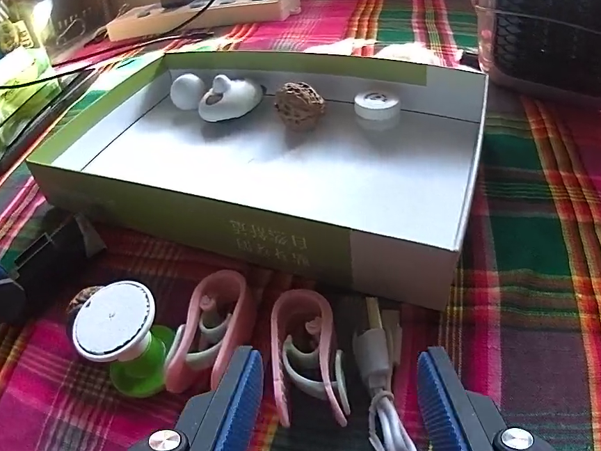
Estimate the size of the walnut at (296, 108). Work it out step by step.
Physical span ≈ 2.7 cm
Edges: (285, 124), (312, 87)
Apparent span = sqrt((312 - 285)^2 + (124 - 87)^2) = 46 px
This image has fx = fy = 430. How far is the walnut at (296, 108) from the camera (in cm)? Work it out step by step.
Distance from the camera = focal length * physical span / apparent span = 430 * 2.7 / 46 = 25.2 cm
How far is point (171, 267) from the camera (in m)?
0.187
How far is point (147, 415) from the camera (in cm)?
13.9
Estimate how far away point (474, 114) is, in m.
0.246
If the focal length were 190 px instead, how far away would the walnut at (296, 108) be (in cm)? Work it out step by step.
Distance from the camera = focal length * physical span / apparent span = 190 * 2.7 / 46 = 11.2 cm
